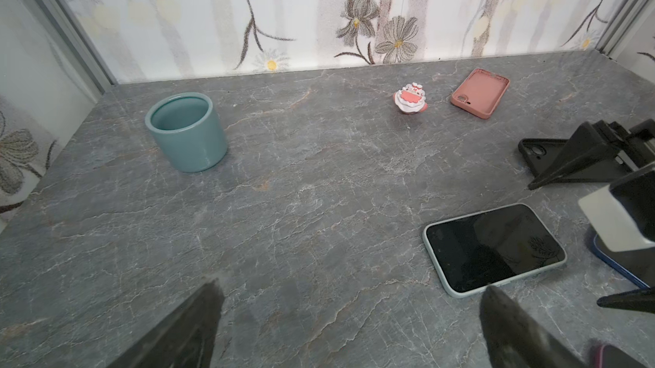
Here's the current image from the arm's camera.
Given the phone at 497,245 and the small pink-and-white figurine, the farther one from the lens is the small pink-and-white figurine.
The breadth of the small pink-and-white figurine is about 5 cm.
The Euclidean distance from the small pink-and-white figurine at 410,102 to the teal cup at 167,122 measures 35 cm.
